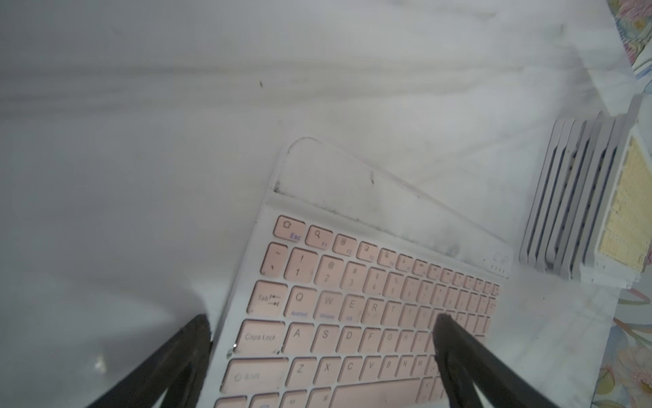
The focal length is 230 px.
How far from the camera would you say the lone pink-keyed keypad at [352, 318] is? 130 mm from the camera.
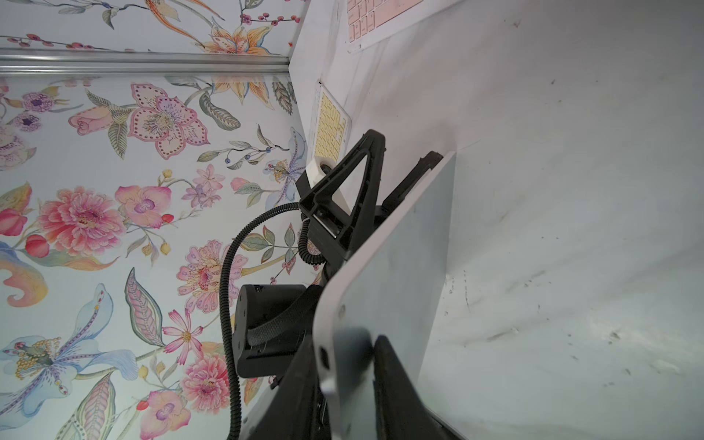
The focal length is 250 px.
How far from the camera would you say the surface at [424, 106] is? 286 mm from the camera.
